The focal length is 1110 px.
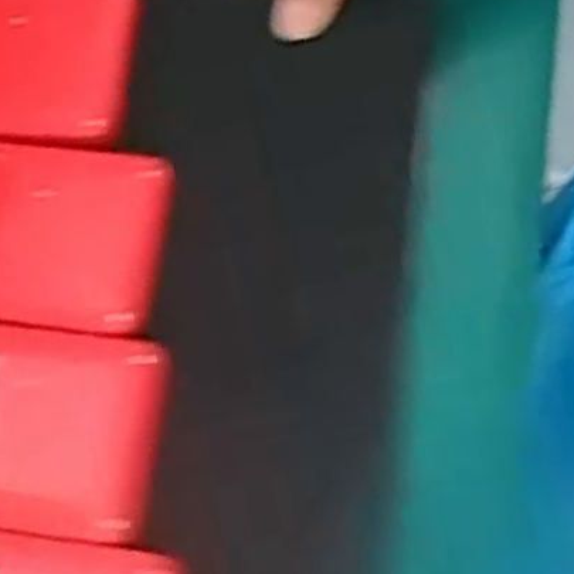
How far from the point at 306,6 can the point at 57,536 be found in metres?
0.194

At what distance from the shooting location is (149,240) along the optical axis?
35.4 centimetres

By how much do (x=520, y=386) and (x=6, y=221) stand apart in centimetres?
19.6

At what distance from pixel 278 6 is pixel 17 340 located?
14.8cm

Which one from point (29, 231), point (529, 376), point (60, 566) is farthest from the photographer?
point (529, 376)

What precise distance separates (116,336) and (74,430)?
0.104ft

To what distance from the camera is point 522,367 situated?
420 millimetres

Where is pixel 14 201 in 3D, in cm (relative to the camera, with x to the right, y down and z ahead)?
(-8.9, -2.8, 35.7)

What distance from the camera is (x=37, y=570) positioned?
31.6cm

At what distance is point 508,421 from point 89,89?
192mm

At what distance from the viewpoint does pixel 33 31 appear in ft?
1.239

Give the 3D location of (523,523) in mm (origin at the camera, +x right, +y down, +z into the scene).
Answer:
(82, 82, 398)

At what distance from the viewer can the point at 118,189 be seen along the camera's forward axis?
14.13 inches

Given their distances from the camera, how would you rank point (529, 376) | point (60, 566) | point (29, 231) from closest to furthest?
point (60, 566) → point (29, 231) → point (529, 376)

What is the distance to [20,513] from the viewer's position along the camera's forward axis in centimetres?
32.2

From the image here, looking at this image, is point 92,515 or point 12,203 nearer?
point 92,515

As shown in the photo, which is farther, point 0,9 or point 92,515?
point 0,9

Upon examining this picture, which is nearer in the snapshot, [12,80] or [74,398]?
[74,398]

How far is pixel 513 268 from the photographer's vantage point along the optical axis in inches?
16.84

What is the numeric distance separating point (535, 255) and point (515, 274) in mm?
10

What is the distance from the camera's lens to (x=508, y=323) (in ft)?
1.395

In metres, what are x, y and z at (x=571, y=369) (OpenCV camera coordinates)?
(0.102, 0.029, 0.409)

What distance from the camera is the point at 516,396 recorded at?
0.416 m
